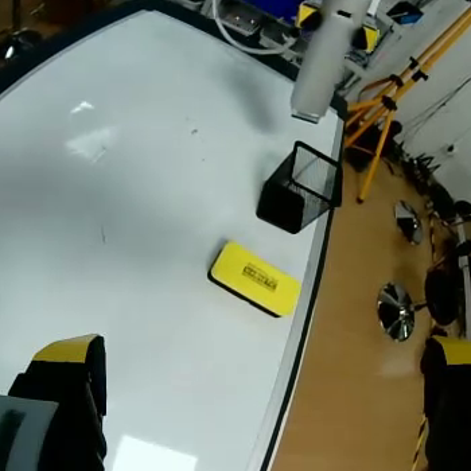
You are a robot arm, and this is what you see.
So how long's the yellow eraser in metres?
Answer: 0.114 m
